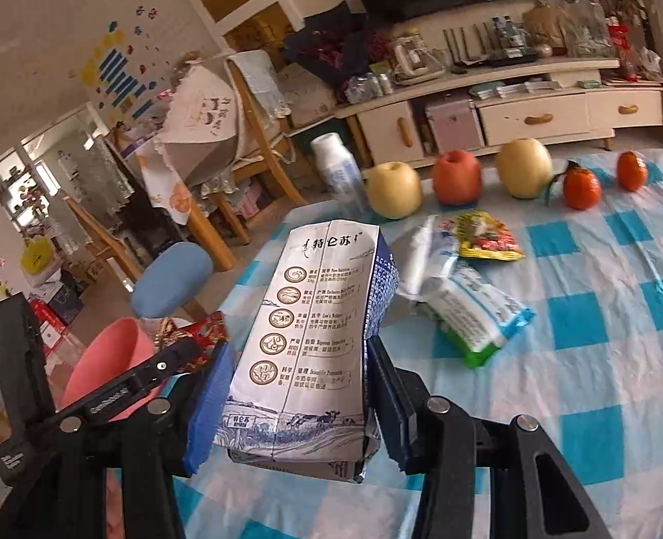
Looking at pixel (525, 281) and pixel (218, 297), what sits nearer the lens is pixel (525, 281).
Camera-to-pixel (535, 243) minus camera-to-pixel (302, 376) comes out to 180 mm.
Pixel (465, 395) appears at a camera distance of 213 mm.
